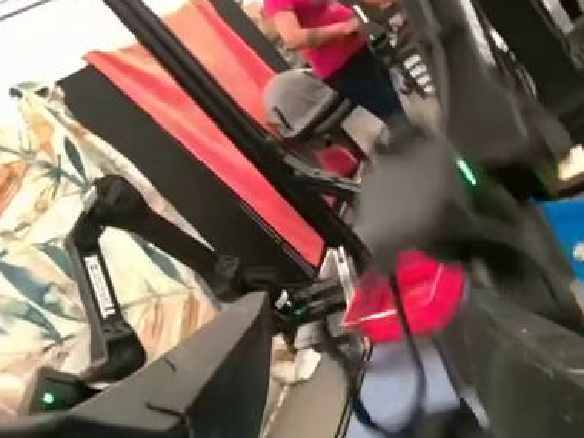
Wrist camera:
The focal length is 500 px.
> Measured from the camera, is the spot at x=60, y=182 farther than the spot at x=381, y=343?
Yes.
> Estimate the distance that separates the spot at x=168, y=274 and the spot at x=174, y=25. Give it in feet. Digits only.
5.5
> which is deeper the spot at x=174, y=25 or the spot at x=39, y=175
spot at x=174, y=25
> Is the separation between the spot at x=145, y=271 and the camera under 2.8 feet?
No.
> Need depth of the spot at x=180, y=11 from the camera. Give it in feet. Digits only.
10.0
> Camera-to-spot at x=168, y=274 range, in feet? Digits only.
6.7
> how far apart the spot at x=39, y=175 and the spot at x=381, y=343
Give it in feet. Digits only.
5.5
